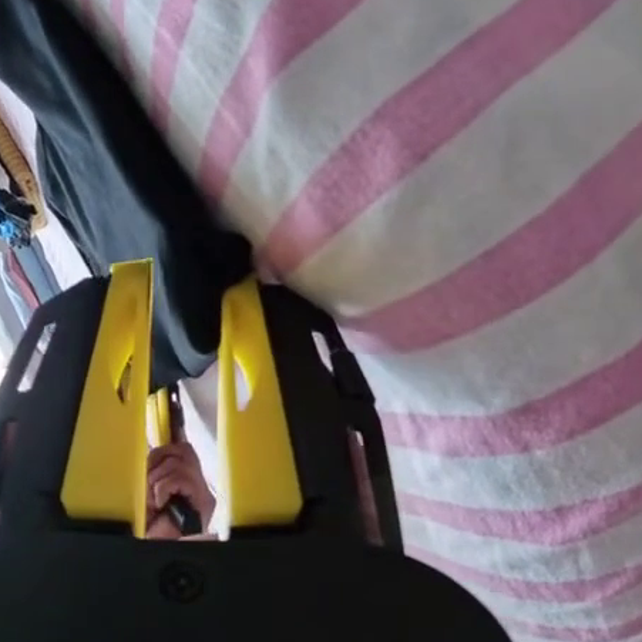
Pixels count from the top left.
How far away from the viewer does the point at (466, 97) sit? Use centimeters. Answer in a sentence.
The depth of the point at (466, 97) is 7.4 centimeters.
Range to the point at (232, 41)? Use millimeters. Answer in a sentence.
The camera sees the point at (232, 41) at a depth of 92 millimeters.
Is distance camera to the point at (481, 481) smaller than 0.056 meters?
No
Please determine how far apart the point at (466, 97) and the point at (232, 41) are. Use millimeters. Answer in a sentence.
The distance of the point at (466, 97) from the point at (232, 41) is about 64 millimeters.
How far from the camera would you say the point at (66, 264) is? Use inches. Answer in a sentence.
In camera coordinates, the point at (66, 264) has a depth of 33.8 inches.
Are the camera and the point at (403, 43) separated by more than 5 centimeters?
Yes
